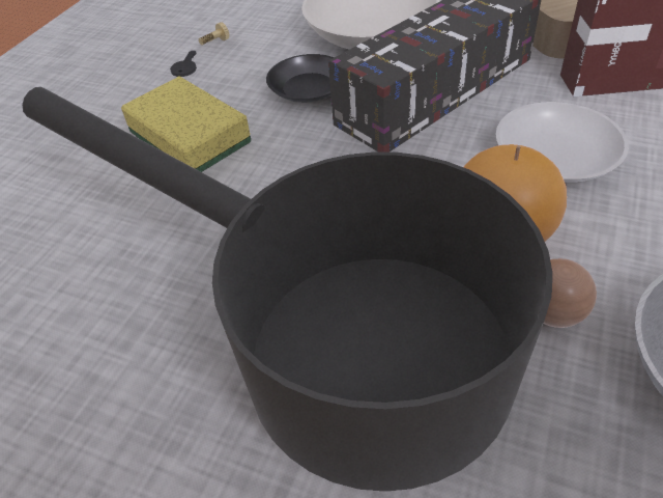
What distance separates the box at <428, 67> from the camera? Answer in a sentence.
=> That's 488 mm.
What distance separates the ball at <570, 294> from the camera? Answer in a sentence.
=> That's 353 mm.
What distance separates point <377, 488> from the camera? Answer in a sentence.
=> That's 317 mm.
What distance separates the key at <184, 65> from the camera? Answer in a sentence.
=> That's 628 mm.
